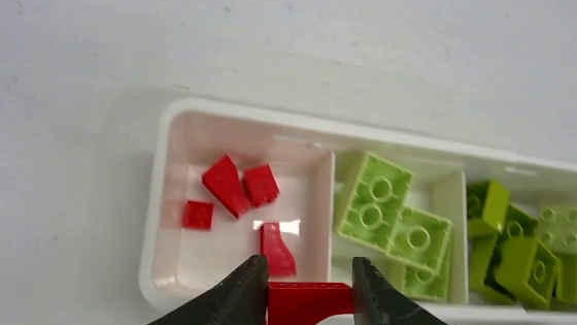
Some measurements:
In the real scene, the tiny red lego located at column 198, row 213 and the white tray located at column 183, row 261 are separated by 0.029 m, point to point.
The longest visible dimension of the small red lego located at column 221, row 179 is 0.031 m.
